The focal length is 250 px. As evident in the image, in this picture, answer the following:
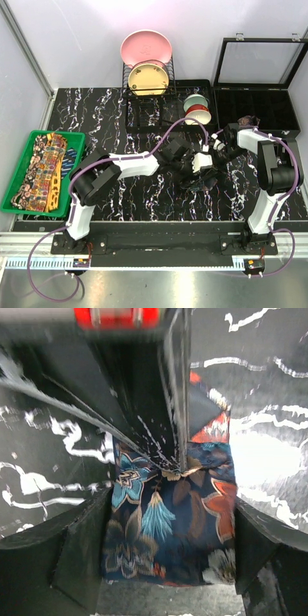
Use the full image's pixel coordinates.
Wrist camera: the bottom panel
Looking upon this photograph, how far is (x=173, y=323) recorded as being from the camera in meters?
0.061

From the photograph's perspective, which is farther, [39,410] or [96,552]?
[39,410]

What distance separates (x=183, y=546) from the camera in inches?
4.45

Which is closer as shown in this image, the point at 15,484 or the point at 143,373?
the point at 143,373

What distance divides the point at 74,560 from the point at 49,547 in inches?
0.83

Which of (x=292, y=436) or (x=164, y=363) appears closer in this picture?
(x=164, y=363)

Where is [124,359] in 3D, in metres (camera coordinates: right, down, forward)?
(-0.009, -0.030, 0.074)

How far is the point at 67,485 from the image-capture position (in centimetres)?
17.5

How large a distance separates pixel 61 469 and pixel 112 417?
0.089m

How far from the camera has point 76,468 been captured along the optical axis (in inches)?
6.89

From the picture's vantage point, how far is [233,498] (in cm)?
12.0

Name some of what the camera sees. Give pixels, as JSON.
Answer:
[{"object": "dark blue tie", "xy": [171, 532]}]

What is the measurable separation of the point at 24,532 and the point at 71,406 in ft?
0.163

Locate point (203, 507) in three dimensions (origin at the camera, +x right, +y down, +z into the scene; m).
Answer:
(0.024, 0.022, 0.118)

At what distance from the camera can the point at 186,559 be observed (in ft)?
0.368

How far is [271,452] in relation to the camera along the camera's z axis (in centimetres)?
17.1

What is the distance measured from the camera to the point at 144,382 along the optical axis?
81mm

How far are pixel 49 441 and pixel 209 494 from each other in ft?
0.382
